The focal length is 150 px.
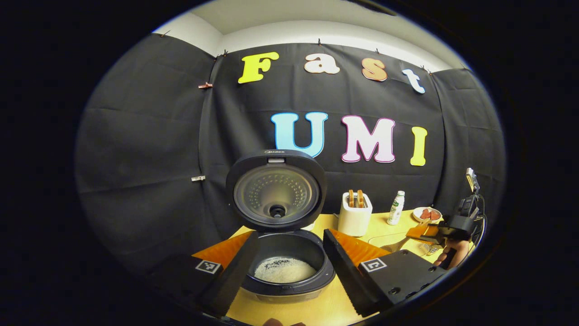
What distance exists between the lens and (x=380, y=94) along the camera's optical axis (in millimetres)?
692

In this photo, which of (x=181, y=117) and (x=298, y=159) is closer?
(x=298, y=159)

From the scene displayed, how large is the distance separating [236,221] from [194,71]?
4.134 ft

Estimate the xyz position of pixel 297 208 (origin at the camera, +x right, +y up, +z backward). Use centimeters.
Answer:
(2.2, -13.4, -37.2)

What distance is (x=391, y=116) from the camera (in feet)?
2.28

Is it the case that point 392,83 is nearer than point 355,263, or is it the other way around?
point 355,263

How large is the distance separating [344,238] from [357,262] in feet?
0.15

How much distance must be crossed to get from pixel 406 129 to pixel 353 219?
73.1cm

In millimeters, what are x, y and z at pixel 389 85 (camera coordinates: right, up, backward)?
(684, 613, -660)

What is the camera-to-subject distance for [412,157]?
686mm

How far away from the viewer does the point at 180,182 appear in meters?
0.67

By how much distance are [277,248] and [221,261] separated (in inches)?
13.81

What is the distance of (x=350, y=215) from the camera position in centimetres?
51.6

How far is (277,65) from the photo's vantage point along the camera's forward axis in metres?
0.77

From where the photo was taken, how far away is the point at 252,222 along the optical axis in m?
0.36

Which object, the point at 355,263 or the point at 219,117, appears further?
the point at 219,117

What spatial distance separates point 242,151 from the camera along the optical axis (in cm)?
84.9

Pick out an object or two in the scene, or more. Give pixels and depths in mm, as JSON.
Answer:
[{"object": "open black round rice cooker", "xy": [282, 253], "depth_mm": 368}]
